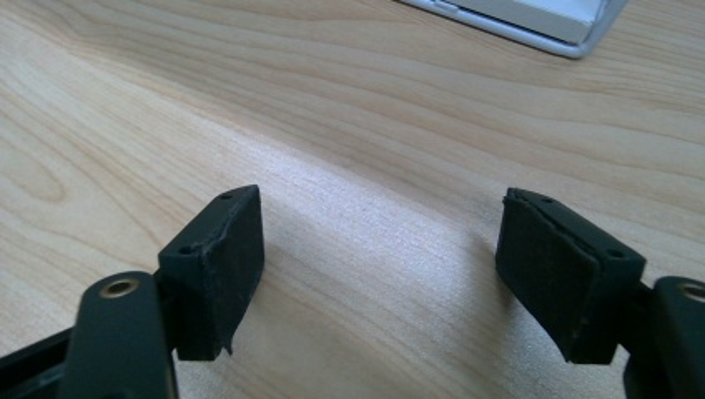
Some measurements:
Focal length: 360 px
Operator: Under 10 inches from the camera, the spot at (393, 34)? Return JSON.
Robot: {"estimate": true}
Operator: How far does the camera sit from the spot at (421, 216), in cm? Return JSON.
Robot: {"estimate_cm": 11.2}
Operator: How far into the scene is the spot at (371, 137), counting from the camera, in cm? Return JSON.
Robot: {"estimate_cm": 12.7}
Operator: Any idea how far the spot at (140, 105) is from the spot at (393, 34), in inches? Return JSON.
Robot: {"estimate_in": 4.1}
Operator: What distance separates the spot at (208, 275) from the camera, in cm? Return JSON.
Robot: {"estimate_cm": 6.2}
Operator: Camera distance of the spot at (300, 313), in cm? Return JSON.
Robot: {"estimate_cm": 9.9}
